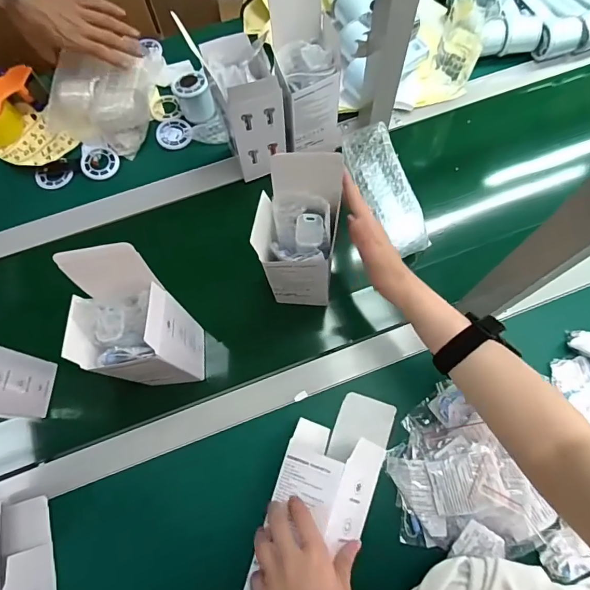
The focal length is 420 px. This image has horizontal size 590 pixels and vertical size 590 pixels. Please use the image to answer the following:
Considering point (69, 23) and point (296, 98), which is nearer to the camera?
point (296, 98)

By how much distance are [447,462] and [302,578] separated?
21.5 centimetres

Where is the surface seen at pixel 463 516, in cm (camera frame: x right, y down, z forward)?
(19.0, 24.9, 46.9)

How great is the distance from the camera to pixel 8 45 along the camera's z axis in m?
0.74

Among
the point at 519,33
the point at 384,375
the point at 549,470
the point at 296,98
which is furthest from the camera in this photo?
the point at 519,33

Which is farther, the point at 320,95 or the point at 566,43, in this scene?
the point at 566,43

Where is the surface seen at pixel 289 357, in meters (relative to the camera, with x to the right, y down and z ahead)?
(-0.009, 0.124, 0.833)

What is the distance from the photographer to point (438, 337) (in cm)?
41.9

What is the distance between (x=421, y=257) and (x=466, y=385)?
26.0 centimetres

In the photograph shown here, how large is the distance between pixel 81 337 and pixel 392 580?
0.42 metres

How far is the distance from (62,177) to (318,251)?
1.522ft

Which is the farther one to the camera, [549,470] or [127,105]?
[127,105]

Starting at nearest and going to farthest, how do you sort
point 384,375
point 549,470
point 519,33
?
point 549,470
point 384,375
point 519,33

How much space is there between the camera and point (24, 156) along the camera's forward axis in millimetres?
673

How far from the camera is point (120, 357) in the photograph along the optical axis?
1.432 feet

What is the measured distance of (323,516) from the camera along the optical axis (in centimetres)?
41.9

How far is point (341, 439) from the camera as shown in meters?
0.51

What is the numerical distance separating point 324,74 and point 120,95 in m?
0.32

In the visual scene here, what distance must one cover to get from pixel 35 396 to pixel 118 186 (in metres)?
0.33

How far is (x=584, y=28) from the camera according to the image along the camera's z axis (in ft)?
2.14

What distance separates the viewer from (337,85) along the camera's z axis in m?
0.52

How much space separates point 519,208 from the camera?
0.51 m

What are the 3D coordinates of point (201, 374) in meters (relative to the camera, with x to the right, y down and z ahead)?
(-0.121, 0.103, 0.546)
